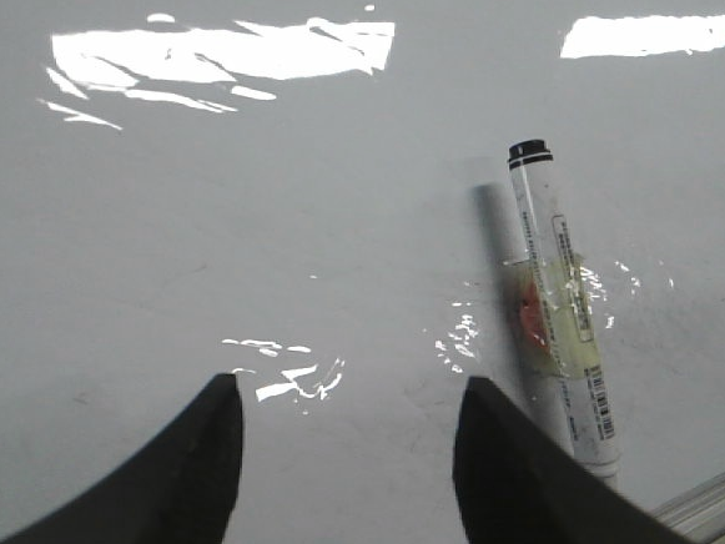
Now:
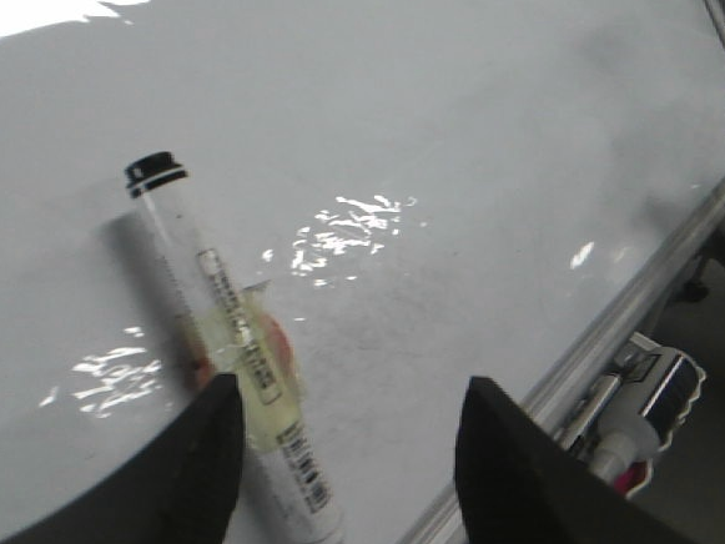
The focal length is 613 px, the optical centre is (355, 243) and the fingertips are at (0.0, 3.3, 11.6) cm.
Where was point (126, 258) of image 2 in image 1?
[484, 215]
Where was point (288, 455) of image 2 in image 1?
[590, 387]
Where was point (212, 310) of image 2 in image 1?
[555, 259]
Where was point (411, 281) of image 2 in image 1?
[682, 308]
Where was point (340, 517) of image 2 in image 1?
[618, 454]
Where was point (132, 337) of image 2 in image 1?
[478, 271]
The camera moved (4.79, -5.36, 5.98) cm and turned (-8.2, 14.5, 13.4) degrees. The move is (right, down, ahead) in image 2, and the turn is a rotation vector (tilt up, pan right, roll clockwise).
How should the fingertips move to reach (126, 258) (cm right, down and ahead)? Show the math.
Same point in image 1: (484, 215)
Lens distortion: small
With the camera's turn undone = (484, 215) rotated by (8.2, -14.5, -13.4) degrees = (309, 116)
Disparity in x = 309 - 126 = 183 px
Pixels from centre = 309 - 355 = -46 px
Depth = (focal length * move right - pixels from centre * move ahead) / disparity = (613 * 4.79 - (-46) * 5.98) / 183 = (2936.27 - (-275.08)) / 183 = 3211.35 / 183 = 17.5 cm
Right of the camera = (x - centre x) * depth / focal length = (126 - 355) * 17.5 / 613 = -6.5 cm
Down from the camera = (y - centre y) * depth / focal length = (258 - 243) * 17.5 / 613 = 0.4 cm
From the fingertips = (right, down, depth) - fingertips = (-6.5, 0.4, 17.5) - (0.0, 3.3, 11.6) = (-6.5, -2.9, 5.9) cm
Would closing now pinch that exact spot? no
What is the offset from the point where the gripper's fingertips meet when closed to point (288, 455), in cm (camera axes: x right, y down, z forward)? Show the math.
Same point in image 1: (590, 387)
Lens distortion: small
With the camera's turn undone = (590, 387) rotated by (8.2, -14.5, -13.4) degrees = (438, 255)
Disparity in y = 255 - 455 = -200 px
Pixels from centre = 255 - 243 = 12 px
Depth = (focal length * move down - pixels from centre * move ahead) / disparity = (613 * (-5.36) - 12 * 5.98) / (-200) = (-3285.68 - 71.76) / (-200) = -3357.44 / (-200) = 16.8 cm
Right of the camera = (x - centre x) * depth / focal length = (288 - 355) * 16.8 / 613 = -1.8 cm
Down from the camera = (y - centre y) * depth / focal length = (455 - 243) * 16.8 / 613 = 5.8 cm
From the fingertips = (right, down, depth) - fingertips = (-1.8, 5.8, 16.8) - (0.0, 3.3, 11.6) = (-1.8, 2.5, 5.2) cm
Would closing now pinch that exact spot? no
